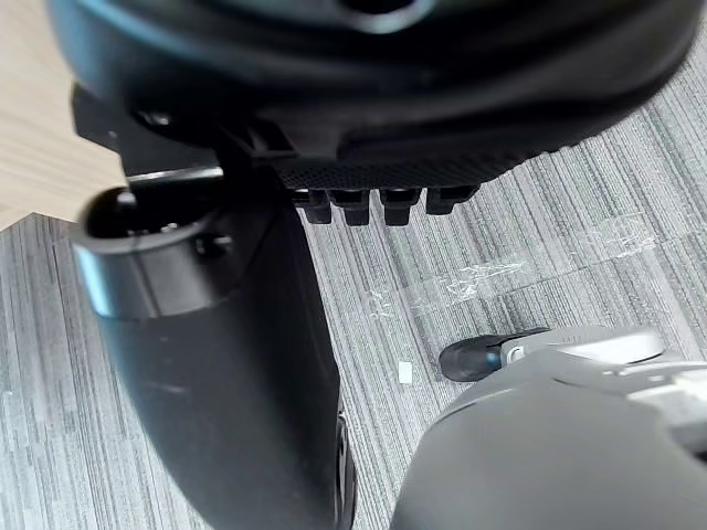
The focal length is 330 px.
The depth of the surface at (304, 124) is 2.0 inches.
Of the surface at (75, 398) and the surface at (409, 266), the shallower in depth is the surface at (409, 266).
Out of the surface at (560, 139) and the surface at (102, 454), the one further from the camera is the surface at (102, 454).
The distance between the lens and the surface at (324, 233) is 26.3 inches.
The depth of the surface at (409, 437) is 22.9 inches.
